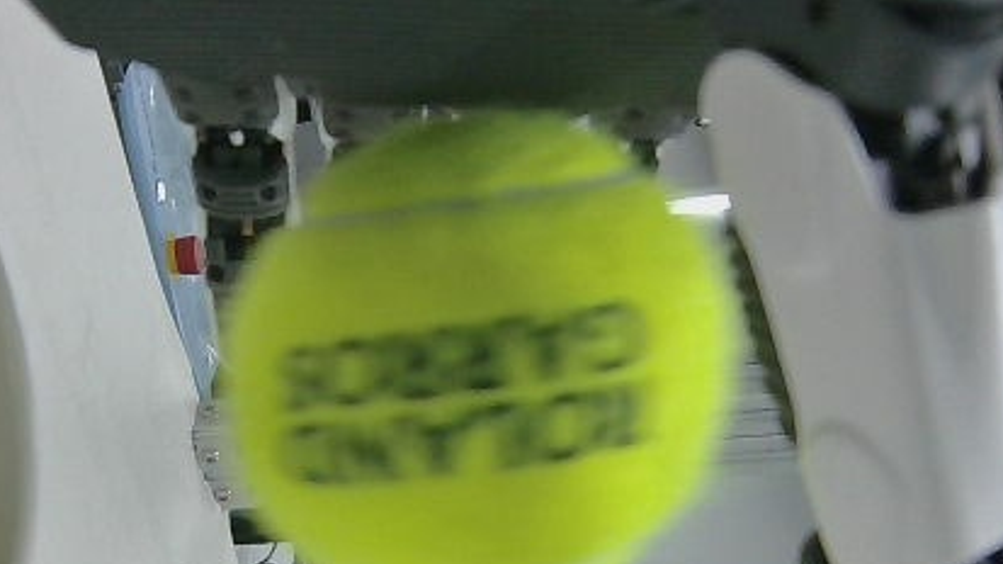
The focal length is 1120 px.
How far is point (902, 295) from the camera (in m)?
0.079
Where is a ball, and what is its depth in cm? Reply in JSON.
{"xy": [482, 363], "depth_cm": 10.0}
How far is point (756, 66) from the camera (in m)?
0.077
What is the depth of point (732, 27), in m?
0.078
